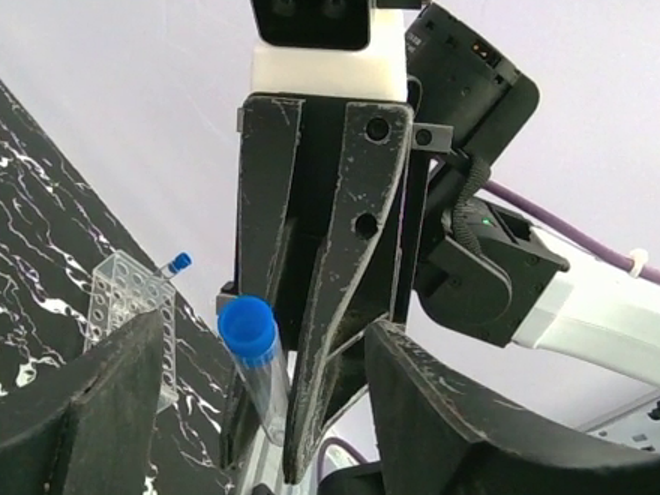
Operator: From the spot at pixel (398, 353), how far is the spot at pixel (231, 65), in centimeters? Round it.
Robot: roughly 58 centimeters
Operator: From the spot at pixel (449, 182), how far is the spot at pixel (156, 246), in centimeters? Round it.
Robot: roughly 45 centimeters
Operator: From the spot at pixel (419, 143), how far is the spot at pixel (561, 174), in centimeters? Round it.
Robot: roughly 50 centimeters
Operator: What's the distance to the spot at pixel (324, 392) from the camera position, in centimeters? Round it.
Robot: roughly 19 centimeters
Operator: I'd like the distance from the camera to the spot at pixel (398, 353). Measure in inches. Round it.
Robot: roughly 5 inches
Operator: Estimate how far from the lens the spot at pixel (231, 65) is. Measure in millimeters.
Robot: roughly 638 millimeters
